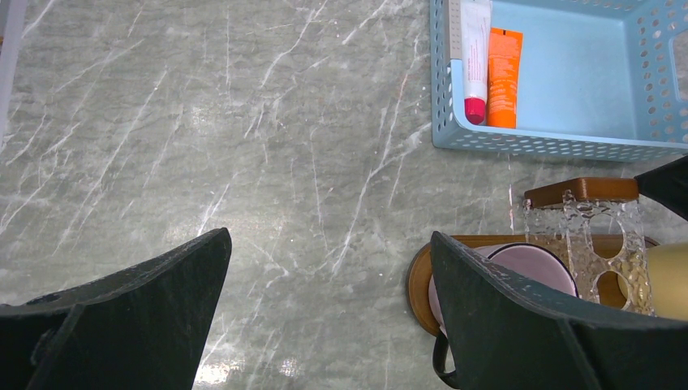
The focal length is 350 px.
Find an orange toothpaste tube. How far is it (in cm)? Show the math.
Pixel: (505, 40)
Endpoints: (488, 77), (516, 79)
Size in pixels = √((516 − 488)² + (79 − 77)²) = 28 px
Real size ≈ 3.0 cm
Distance = focal length × real size / size in pixels = 350 × 3.0 / 28 = 37.5 cm
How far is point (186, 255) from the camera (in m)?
0.110
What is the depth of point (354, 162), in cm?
36.5
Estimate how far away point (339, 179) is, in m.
0.360
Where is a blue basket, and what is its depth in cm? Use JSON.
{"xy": [603, 109], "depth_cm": 42.5}
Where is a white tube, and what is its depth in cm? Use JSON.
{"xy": [476, 72], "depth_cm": 37.6}
